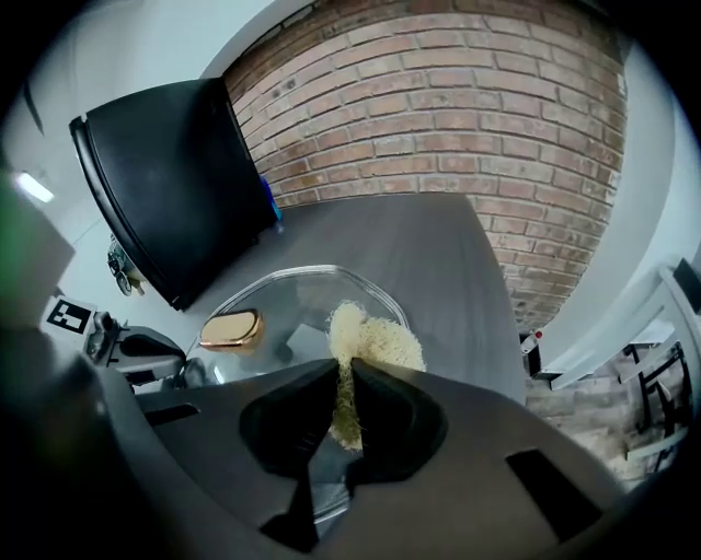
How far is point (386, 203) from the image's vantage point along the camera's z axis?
1.438 feet

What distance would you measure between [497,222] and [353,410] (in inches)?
24.33

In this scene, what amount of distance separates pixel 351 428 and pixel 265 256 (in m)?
0.367

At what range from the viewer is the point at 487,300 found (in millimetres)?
155

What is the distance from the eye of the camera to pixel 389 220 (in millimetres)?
351

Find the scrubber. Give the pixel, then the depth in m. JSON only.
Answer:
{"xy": [372, 337], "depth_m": 0.112}

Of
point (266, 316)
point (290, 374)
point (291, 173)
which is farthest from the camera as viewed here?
point (291, 173)

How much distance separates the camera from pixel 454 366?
119 mm

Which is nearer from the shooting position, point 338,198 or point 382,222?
point 382,222

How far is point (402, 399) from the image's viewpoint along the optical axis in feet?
0.199

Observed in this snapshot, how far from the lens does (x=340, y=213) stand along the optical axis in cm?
45.6

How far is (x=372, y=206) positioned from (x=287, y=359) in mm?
426

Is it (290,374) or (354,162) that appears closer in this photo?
(290,374)

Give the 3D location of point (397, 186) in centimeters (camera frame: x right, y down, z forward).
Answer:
(15.6, -28.7, 47.6)

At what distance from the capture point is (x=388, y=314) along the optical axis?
0.177 metres

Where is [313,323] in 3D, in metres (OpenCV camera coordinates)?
(-0.041, 0.056, 0.190)

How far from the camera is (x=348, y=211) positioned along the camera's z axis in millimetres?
452

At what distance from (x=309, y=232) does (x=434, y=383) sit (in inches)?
15.78
